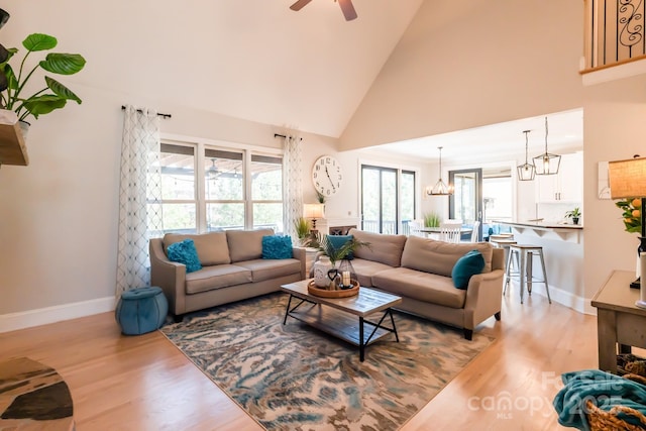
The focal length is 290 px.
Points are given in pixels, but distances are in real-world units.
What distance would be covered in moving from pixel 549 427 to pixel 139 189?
183 inches

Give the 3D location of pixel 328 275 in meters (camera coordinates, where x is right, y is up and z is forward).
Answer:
(0.06, -0.60, 2.94)

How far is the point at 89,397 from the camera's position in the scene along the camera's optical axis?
2.06 m

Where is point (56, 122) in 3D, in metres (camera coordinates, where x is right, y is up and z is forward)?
(-3.09, 1.08, 3.38)

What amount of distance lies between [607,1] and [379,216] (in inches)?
207

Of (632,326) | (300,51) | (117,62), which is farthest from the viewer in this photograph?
(300,51)

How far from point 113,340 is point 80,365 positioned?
47cm

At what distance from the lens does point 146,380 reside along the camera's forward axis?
89.1 inches

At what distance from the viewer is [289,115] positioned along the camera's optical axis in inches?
212

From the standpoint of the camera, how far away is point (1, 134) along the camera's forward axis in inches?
47.4

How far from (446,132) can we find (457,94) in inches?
22.3

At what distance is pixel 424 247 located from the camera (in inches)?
150

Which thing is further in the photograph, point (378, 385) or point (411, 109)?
point (411, 109)

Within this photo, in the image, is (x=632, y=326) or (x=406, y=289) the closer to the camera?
(x=632, y=326)

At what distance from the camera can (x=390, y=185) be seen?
791cm

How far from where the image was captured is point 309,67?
4.78 m

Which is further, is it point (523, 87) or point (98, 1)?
point (523, 87)

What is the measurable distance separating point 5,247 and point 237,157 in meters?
3.06

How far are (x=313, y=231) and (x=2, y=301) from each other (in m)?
4.17

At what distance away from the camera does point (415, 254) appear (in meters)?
3.88

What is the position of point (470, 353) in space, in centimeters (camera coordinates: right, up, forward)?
(132, -123, 260)

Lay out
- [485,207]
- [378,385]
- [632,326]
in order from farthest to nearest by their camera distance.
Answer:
[485,207]
[378,385]
[632,326]

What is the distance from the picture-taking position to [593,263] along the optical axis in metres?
3.42
